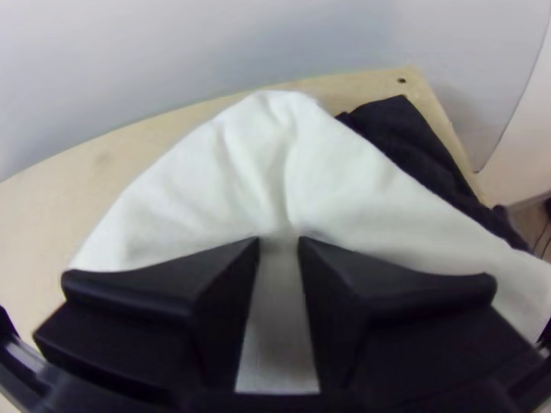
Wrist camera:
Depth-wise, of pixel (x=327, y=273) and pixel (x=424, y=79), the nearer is pixel (x=327, y=273).
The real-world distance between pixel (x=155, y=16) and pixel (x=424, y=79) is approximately 257 mm.
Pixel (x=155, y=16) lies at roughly 191 mm from the camera.
